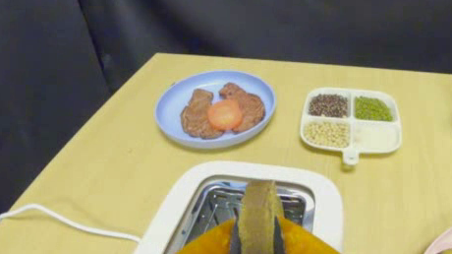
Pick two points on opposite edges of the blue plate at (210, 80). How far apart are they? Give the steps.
Real size ≈ 20.0 cm
Edge pixels: (156, 122), (275, 98)
Apparent size = √((275 - 156)² + (122 - 98)²) = 121 px
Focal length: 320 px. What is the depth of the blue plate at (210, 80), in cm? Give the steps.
Distance = focal length × real size / apparent size = 320 × 20.0 / 121 = 52.9 cm
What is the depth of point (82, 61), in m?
0.727
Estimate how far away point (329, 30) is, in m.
0.748
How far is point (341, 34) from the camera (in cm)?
75.3
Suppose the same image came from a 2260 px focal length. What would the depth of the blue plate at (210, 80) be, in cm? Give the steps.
Distance = focal length × real size / apparent size = 2260 × 20.0 / 121 = 373.6 cm
